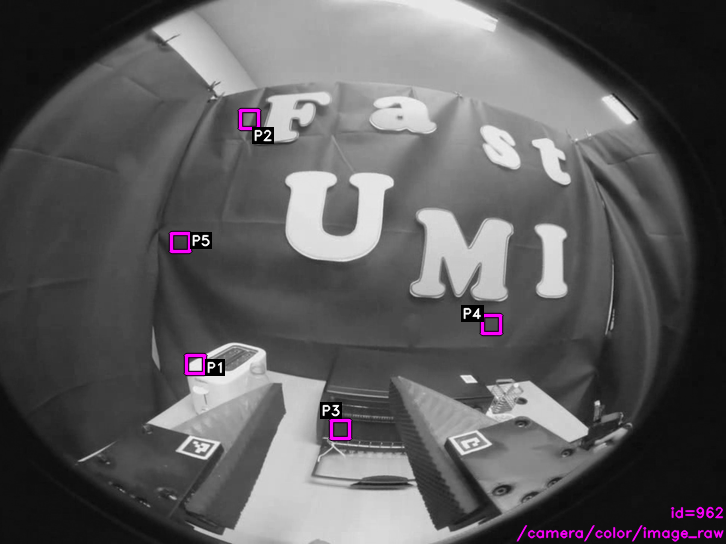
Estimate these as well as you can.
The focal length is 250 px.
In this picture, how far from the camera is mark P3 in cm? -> 42.6 centimeters.
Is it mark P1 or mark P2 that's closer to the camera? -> Mark P1.
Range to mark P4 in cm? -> 71.9 centimeters.
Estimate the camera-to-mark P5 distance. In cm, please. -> 68.9 centimeters.
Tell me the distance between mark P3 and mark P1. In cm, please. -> 36.3 centimeters.
